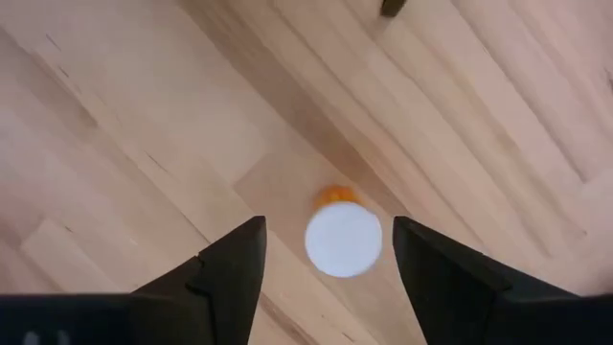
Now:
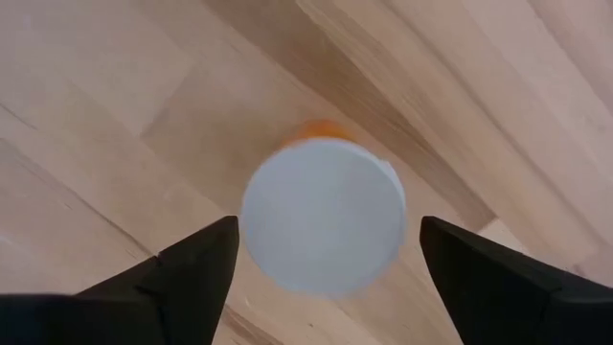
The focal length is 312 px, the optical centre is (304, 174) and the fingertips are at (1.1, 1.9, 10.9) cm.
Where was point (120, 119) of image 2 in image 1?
[221, 174]
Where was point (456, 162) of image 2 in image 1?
[418, 216]
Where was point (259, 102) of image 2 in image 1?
[305, 171]
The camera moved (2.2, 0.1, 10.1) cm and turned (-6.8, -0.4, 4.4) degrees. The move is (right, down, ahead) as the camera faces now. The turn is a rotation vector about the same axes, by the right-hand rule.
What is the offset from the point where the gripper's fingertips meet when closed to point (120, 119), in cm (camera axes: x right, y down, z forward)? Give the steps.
Match in image 1: (221, 174)
Lens distortion: small
Corrected for the turn = (221, 174) rotated by (6.8, 0.4, -4.4) degrees = (222, 143)
Parallax in x = 222 - 120 = 102 px
Pixels from centre = 222 - 304 = -82 px
Depth = (focal length * move right - pixels from centre * move ahead) / parallax = (312 * 2.2 - (-82) * 10.1) / 102 = (686.4 - (-828.2)) / 102 = 1514.6 / 102 = 14.8 cm
Right of the camera = (x - centre x) * depth / focal length = (120 - 304) * 14.8 / 312 = -8.7 cm
Down from the camera = (y - centre y) * depth / focal length = (119 - 174) * 14.8 / 312 = -2.6 cm
From the fingertips = (right, down, depth) - fingertips = (-8.7, -2.6, 14.8) - (1.1, 1.9, 10.9) = (-9.8, -4.5, 3.9) cm
Is that point where the fingertips would close? no
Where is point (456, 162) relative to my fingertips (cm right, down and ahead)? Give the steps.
Match in image 1: (418, 216)
Lens distortion: small
Corrected for the turn = (418, 216) rotated by (6.8, 0.4, -4.4) degrees = (421, 170)
Parallax in x = 421 - 456 = -35 px
Pixels from centre = 421 - 304 = 117 px
Depth = (focal length * move right - pixels from centre * move ahead) / parallax = (312 * 2.2 - 117 * 10.1) / (-35) = (686.4 - 1181.7) / (-35) = -495.3 / (-35) = 14.2 cm
Right of the camera = (x - centre x) * depth / focal length = (456 - 304) * 14.2 / 312 = 6.9 cm
Down from the camera = (y - centre y) * depth / focal length = (162 - 174) * 14.2 / 312 = -0.5 cm
From the fingertips = (right, down, depth) - fingertips = (6.9, -0.5, 14.2) - (1.1, 1.9, 10.9) = (5.8, -2.4, 3.3) cm
Is that point where the fingertips would close? no
